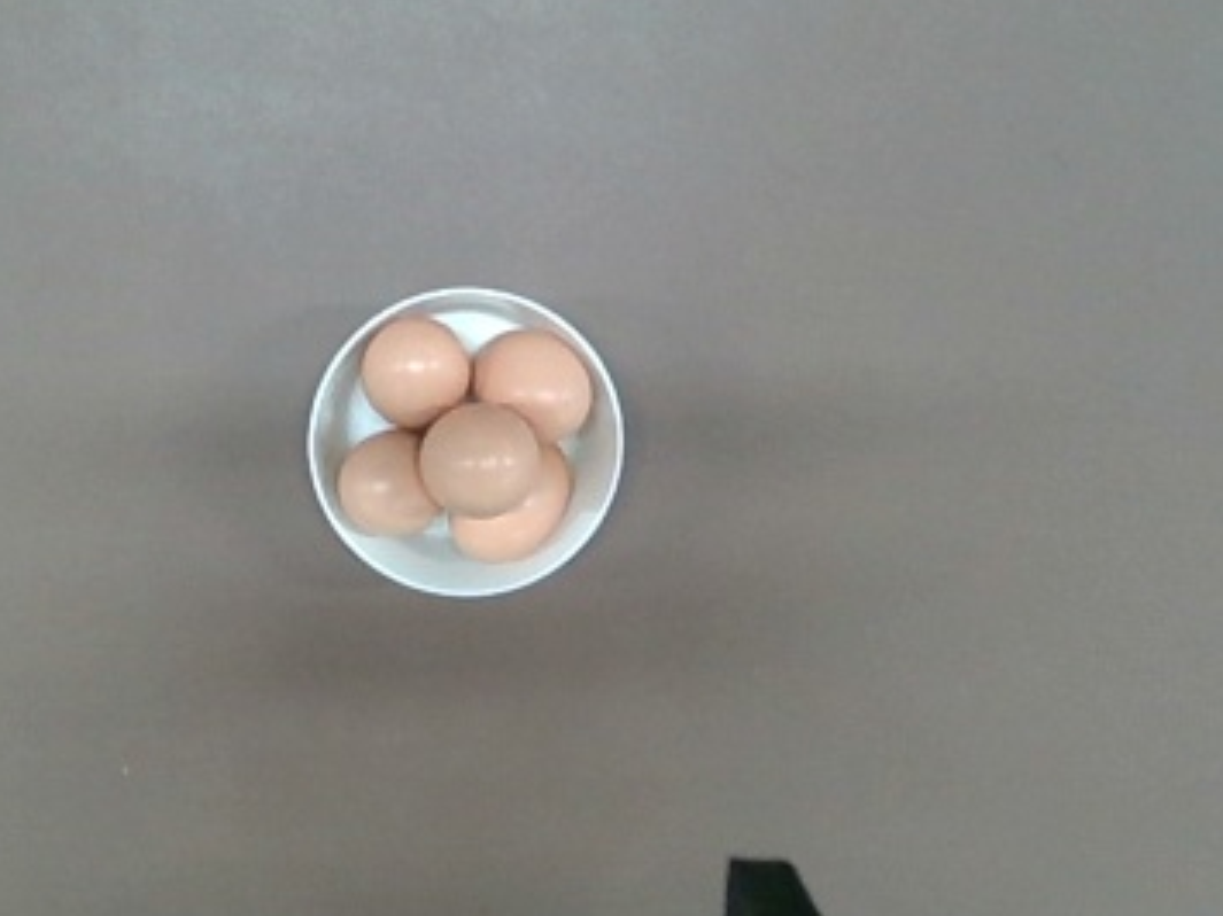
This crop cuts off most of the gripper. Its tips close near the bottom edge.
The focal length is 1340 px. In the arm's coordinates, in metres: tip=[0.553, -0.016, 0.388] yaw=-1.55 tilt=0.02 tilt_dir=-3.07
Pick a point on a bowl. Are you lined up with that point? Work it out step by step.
Bowl: at (463, 439)
Going straight down, the gripper lands at: (394, 436)
Error right in the picture ≈ 0.025 m
Error up in the picture ≈ 0.002 m
Picture right, in the arm's axes = (cos(yaw), sin(yaw)) = (cos(-1.55), sin(-1.55)) = (0.021, -1.000)
Picture up, in the arm's axes = (-sin(yaw), cos(yaw)) = (1.000, 0.021)
Move = error right × picture right + error up × picture up = 0.025 × (0.021, -1.000) + 0.002 × (1.000, 0.021) = (0.003, -0.025) m
Goal = tip + move = (0.553, -0.016) + (0.003, -0.025) = (0.556, -0.041) m
Length of the move = √(0.003² + (-0.025)²) = 0.025 m
Lined up (within 0.02 m)? 0.025 ≥ 0.02, so no
